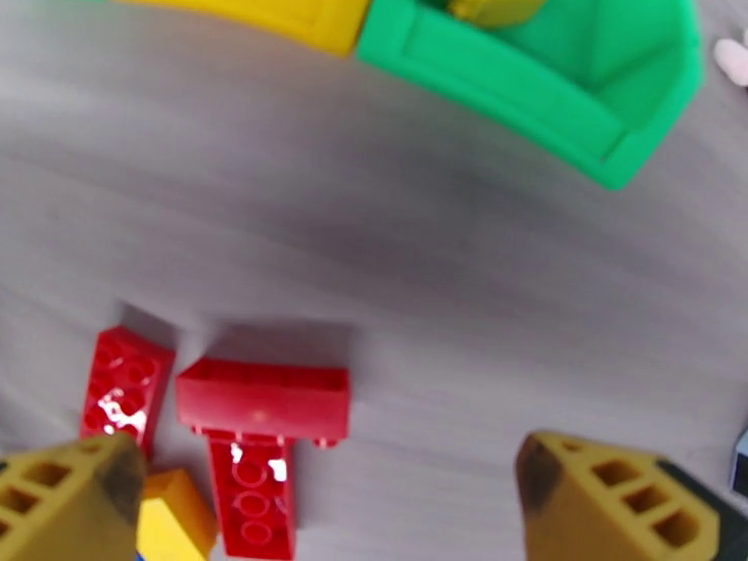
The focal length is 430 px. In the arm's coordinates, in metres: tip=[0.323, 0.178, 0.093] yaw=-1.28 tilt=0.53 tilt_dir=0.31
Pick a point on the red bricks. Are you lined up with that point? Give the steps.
Red bricks: at (263, 400)
Where the gripper would land: (343, 404)
Offset right in the image ≈ -0.028 m
Offset up in the image ≈ 0.001 m
Image right, in the arm's axes = (cos(yaw), sin(yaw)) = (cos(-1.28), sin(-1.28)) = (0.287, -0.958)
Image up, in the arm's axes = (-sin(yaw), cos(yaw)) = (0.958, 0.287)
Move = offset right × image right + offset up × image up = -0.028 × (0.287, -0.958) + 0.001 × (0.958, 0.287) = (-0.007, 0.027) m
Target = tip + move = (0.323, 0.178) + (-0.007, 0.027) = (0.316, 0.205) m
Length of the move = √((-0.007)² + 0.027²) = 0.028 m
Lined up (within 0.02 m)? 0.028 ≥ 0.02, so no
